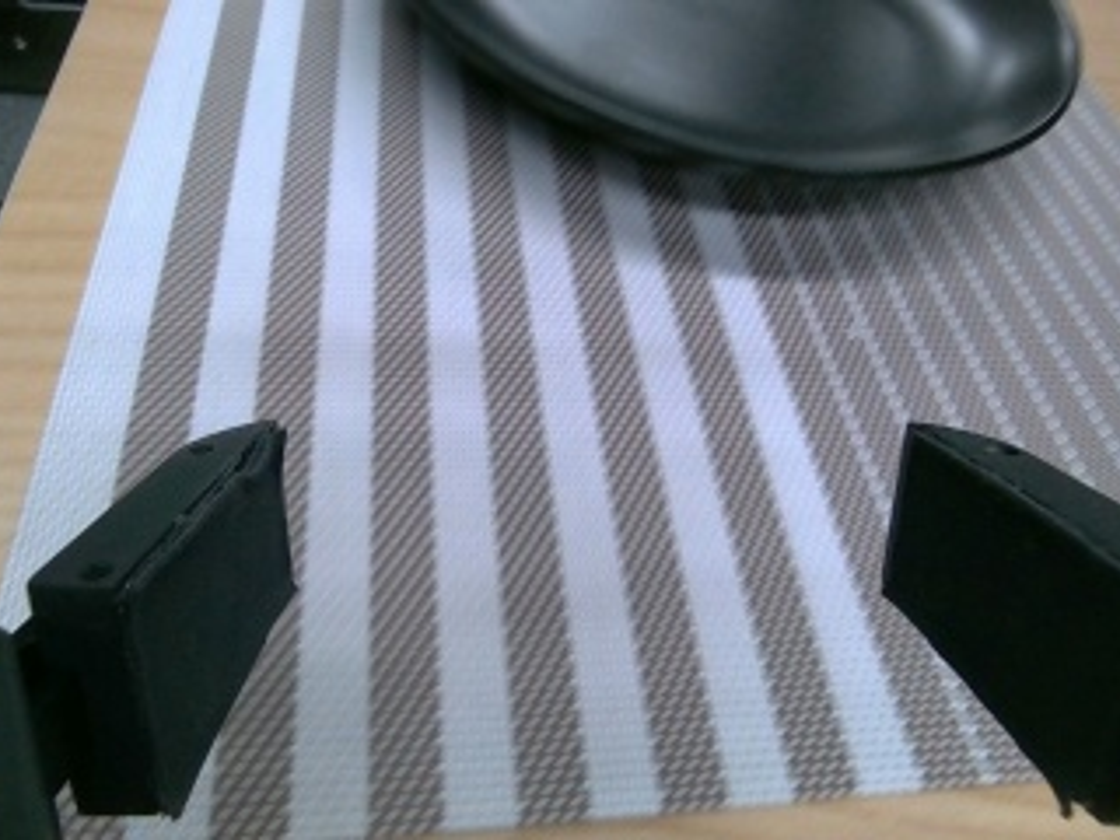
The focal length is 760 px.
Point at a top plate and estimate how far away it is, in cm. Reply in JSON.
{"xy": [803, 85], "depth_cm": 22.5}
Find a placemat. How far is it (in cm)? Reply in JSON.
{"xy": [596, 358], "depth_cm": 16.5}
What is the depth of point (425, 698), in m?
0.12
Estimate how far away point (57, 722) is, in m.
0.06
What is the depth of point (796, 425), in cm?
16.3
